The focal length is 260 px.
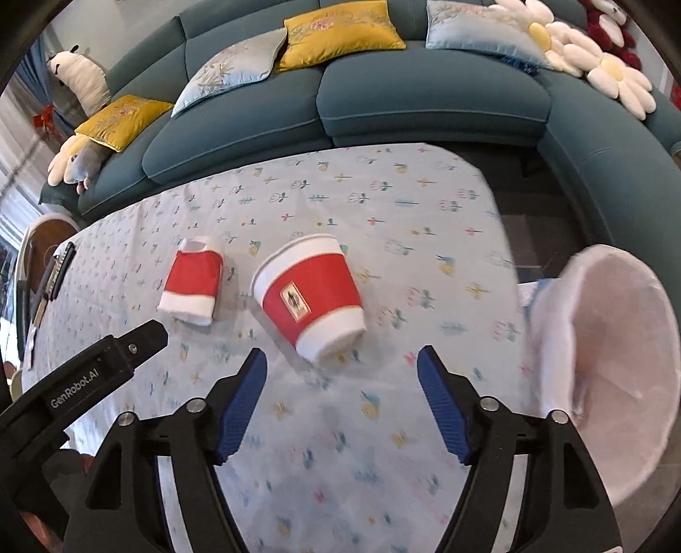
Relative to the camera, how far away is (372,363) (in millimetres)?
196

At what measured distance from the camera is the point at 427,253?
22.7 centimetres

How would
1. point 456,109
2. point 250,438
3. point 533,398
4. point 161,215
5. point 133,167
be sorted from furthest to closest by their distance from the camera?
point 133,167 → point 456,109 → point 161,215 → point 250,438 → point 533,398

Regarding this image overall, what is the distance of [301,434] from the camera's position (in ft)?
0.592

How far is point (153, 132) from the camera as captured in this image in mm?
752

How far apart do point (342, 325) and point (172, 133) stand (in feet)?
3.116

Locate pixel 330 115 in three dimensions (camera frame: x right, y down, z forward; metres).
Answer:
(-0.031, -0.455, 0.600)

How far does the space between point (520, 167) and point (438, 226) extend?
0.909 meters

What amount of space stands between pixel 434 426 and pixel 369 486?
6.6cm

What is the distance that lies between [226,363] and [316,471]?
0.123 metres

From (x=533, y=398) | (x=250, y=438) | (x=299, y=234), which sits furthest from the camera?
(x=299, y=234)

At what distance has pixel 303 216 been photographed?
0.276 m

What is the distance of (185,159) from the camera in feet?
2.261

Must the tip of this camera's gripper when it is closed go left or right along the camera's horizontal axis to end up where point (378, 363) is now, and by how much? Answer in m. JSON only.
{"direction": "right", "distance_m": 0.027}

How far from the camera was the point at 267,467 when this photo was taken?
0.171m

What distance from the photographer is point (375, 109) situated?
571 millimetres

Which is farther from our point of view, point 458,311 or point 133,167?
point 133,167

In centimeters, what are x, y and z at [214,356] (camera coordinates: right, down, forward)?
(-12.1, 6.7, 22.4)

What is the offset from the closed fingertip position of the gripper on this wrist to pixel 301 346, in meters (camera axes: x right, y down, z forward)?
(-0.030, 0.006, 0.055)

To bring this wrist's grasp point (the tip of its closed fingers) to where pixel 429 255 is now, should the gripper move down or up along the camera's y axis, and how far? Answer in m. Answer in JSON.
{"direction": "up", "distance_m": 0.064}

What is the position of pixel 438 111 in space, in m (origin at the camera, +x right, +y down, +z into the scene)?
(0.252, -0.460, 0.551)

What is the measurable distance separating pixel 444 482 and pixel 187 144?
0.978 m

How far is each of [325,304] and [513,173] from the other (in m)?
0.991

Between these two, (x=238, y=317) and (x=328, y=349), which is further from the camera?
(x=238, y=317)

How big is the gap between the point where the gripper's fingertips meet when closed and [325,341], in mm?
46

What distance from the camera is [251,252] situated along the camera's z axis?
0.269 m
